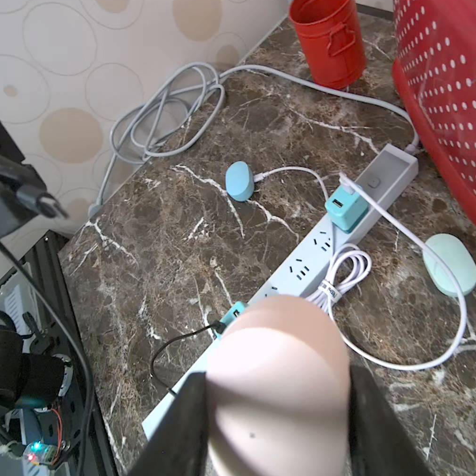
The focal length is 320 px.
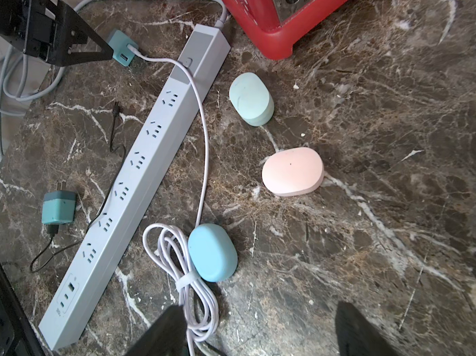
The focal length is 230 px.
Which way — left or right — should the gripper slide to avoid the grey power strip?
right
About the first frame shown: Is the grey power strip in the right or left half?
right
